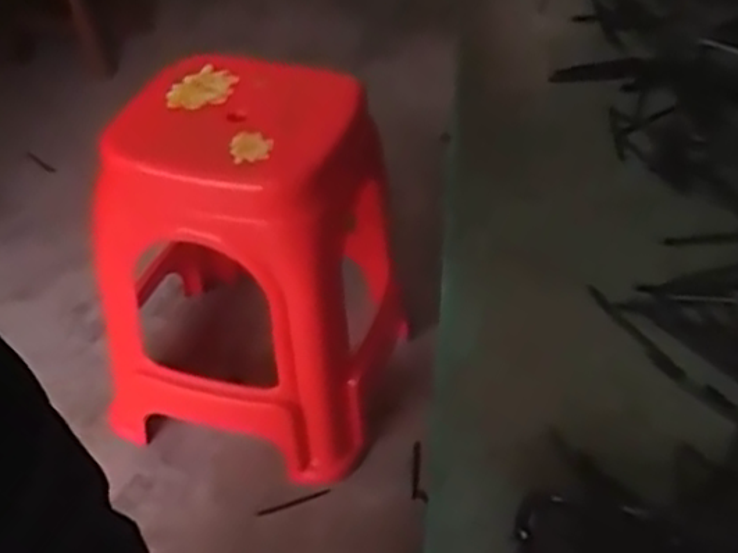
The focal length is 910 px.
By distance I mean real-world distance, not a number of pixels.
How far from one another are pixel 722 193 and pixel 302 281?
1.777ft

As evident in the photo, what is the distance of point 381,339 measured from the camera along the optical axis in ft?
4.628

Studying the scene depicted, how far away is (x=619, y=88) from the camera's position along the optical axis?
956 mm

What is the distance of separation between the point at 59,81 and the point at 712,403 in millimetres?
1964

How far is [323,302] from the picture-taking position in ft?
3.971

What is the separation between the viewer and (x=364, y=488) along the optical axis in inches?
50.80

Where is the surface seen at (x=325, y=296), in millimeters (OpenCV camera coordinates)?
(-58, 27, 1217)

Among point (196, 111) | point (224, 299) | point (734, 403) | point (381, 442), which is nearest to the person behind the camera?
point (734, 403)

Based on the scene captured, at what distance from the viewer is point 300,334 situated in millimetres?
1206

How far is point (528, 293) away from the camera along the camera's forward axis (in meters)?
0.710

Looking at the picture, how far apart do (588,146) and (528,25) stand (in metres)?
0.286

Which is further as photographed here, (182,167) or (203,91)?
(203,91)

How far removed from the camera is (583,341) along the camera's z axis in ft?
2.219

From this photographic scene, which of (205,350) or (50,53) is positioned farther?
(50,53)

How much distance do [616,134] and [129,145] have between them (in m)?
0.595

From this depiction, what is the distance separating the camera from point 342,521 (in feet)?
4.100

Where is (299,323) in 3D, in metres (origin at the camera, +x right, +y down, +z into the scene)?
(-0.091, 0.061, 1.196)

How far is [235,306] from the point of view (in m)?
1.634

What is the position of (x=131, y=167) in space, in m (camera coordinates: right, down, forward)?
(-0.291, -0.134, 1.124)

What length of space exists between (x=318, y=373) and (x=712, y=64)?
644 millimetres

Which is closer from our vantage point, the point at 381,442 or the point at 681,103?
the point at 681,103

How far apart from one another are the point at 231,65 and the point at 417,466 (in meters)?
0.629

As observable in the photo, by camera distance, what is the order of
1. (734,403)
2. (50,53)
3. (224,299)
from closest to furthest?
1. (734,403)
2. (224,299)
3. (50,53)
